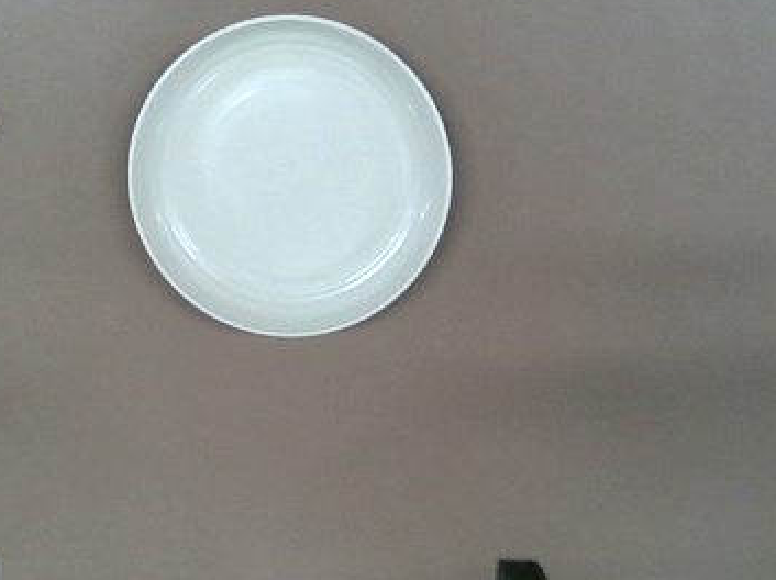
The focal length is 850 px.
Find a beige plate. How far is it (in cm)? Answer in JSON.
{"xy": [286, 174], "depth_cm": 54.1}
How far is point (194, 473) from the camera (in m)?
0.594
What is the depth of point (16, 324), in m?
0.573
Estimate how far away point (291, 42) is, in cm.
51.6
